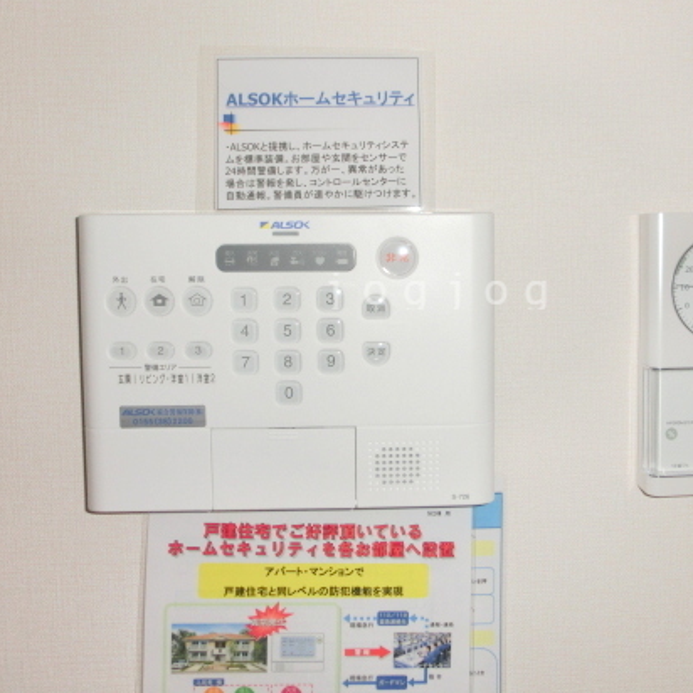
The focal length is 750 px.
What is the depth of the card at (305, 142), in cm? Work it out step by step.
Opposite edges: (216, 133), (421, 133)
Actual size ≈ 12.9 cm
Apparent size = 421 - 216 = 205 px
Distance from the camera = focal length * actual size / apparent size = 750 * 12.9 / 205 = 47.2 cm
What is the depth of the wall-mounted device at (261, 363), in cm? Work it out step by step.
Opposite edges: (82, 363), (494, 363)
Actual size ≈ 24.8 cm
Apparent size = 494 - 82 = 412 px
Distance from the camera = focal length * actual size / apparent size = 750 * 24.8 / 412 = 45.1 cm
